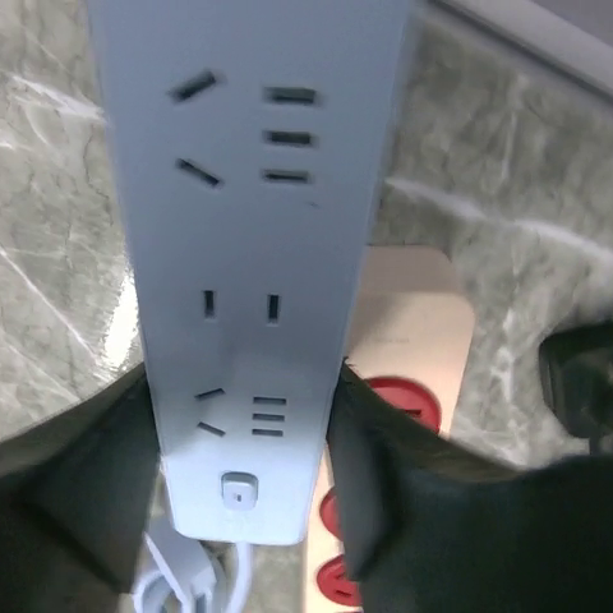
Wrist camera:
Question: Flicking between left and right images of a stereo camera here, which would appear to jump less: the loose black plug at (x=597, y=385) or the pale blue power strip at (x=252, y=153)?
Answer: the loose black plug

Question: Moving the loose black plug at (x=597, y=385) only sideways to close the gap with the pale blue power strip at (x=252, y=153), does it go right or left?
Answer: left

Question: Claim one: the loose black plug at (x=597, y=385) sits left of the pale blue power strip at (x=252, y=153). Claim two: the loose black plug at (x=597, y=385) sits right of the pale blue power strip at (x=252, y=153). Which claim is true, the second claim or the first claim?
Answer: the second claim

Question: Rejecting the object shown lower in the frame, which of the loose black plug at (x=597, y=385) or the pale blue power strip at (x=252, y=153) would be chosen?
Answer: the pale blue power strip

